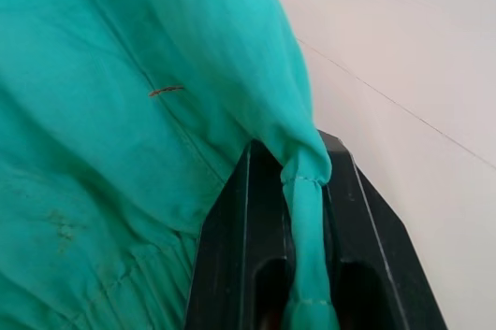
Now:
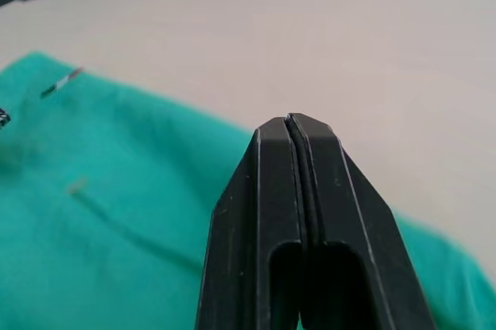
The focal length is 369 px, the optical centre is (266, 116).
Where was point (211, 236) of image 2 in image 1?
on the gripper
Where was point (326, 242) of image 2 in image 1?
on the gripper
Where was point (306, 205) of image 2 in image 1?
on the gripper
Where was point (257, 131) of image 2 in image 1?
on the gripper
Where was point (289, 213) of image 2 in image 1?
on the gripper
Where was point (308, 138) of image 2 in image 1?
on the gripper
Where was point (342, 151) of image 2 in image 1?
on the gripper
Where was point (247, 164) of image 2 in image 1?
on the gripper
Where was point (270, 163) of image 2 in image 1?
on the gripper
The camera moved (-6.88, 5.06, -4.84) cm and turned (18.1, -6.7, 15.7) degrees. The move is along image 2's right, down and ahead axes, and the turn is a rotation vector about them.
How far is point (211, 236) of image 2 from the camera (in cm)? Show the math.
In image 1: it moves with the camera, so can't triangulate
Estimated depth ≈ 6.1 cm
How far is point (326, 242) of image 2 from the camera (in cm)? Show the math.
In image 1: it moves with the camera, so can't triangulate
Estimated depth ≈ 5.7 cm
